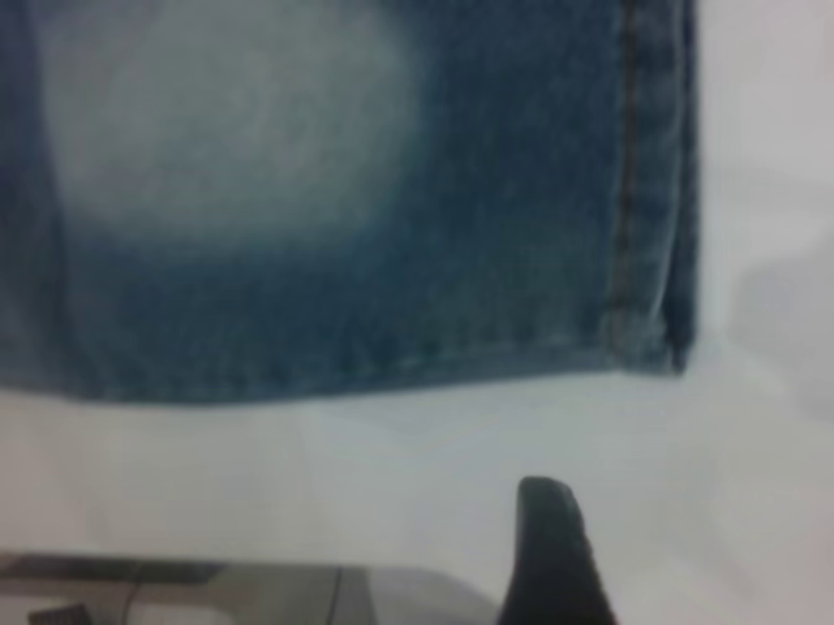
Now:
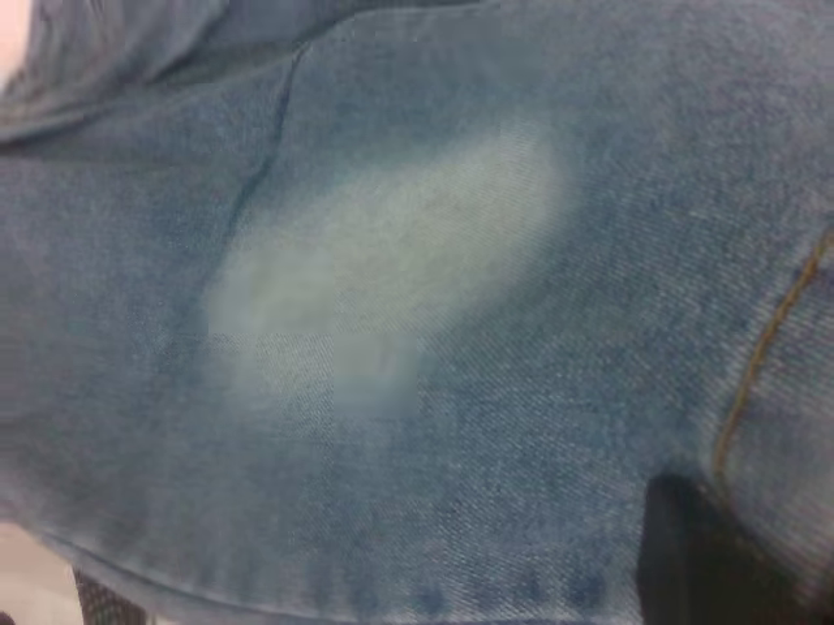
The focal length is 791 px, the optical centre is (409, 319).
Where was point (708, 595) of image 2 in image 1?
on the gripper
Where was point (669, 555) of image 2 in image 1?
on the gripper
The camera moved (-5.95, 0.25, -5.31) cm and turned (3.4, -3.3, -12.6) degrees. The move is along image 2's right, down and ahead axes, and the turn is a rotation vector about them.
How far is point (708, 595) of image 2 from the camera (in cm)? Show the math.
Match in image 1: it moves with the camera, so can't triangulate
Estimated depth ≈ 9.0 cm
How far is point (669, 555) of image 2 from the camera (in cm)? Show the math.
Match in image 1: it moves with the camera, so can't triangulate
Estimated depth ≈ 10.5 cm
